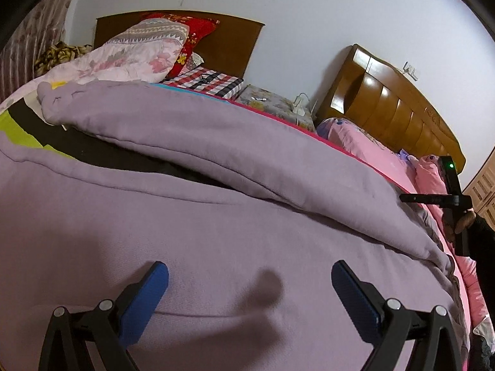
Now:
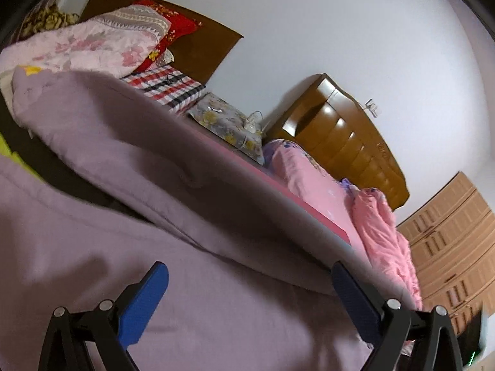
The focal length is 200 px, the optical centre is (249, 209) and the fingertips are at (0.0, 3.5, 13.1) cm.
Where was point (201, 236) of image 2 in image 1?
[280, 183]
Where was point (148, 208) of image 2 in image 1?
[208, 162]
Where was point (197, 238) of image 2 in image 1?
[275, 186]
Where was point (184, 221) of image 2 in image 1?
[256, 169]
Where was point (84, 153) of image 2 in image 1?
[125, 126]
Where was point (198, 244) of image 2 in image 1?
[277, 195]
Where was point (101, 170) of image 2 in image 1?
[147, 136]
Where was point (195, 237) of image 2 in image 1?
[272, 185]
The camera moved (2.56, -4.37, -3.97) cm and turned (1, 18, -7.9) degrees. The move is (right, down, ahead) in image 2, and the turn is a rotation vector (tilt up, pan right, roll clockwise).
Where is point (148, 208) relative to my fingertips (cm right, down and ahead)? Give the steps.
Match in image 1: (208, 162)
Lens distortion: small
With the camera's turn undone = (208, 162) rotated by (-1, -18, 7.9) degrees = (144, 150)
Shift in y = 150 - 208 = -58 px
Pixels from centre = 150 - 209 = -59 px
Depth = (focal length × move down - pixels from centre × move ahead) / shift = (200 × (-4.37) - (-59) × (-3.97)) / (-58) = (-874 - 234.23) / (-58) = -1108.23 / (-58) = 19.1 cm
Right of the camera ≈ -10.7 cm
Down from the camera ≈ 0.0 cm
Offset = (right, down, depth) - fingertips = (-10.7, 0.0, 19.1) - (0.0, 3.5, 13.1) = (-10.7, -3.5, 6.0) cm
Would the fingertips close on that exact spot? no
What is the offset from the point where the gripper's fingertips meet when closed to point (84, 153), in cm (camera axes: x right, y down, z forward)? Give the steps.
Match in image 1: (125, 126)
Lens distortion: too large to triangulate
Depth ≈ 16.5 cm
Right of the camera ≈ -19.3 cm
Down from the camera ≈ -6.5 cm
Offset = (right, down, depth) - fingertips = (-19.3, -6.5, 16.5) - (0.0, 3.5, 13.1) = (-19.3, -10.0, 3.4) cm
Would the fingertips close on that exact spot? no
